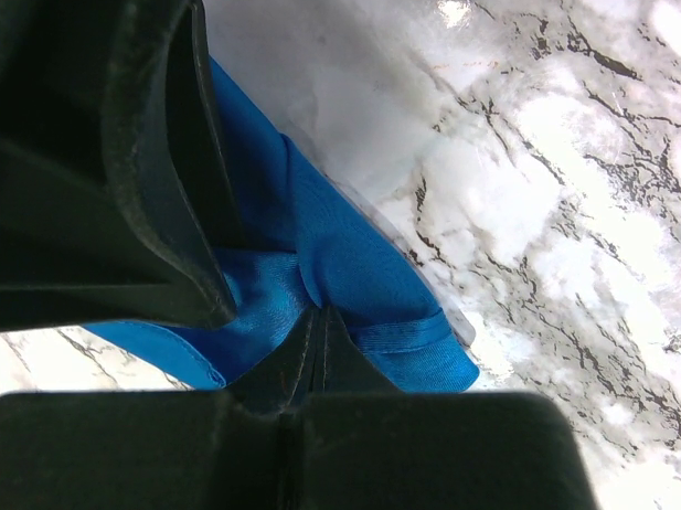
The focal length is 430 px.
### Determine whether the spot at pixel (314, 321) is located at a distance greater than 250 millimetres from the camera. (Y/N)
N.

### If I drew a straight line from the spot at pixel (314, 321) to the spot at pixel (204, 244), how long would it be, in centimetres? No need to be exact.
Approximately 4 centimetres.

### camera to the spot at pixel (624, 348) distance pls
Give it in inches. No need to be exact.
Approximately 5 inches.

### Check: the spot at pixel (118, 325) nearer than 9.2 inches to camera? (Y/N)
Y.

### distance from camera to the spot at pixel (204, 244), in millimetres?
Approximately 97 millimetres.

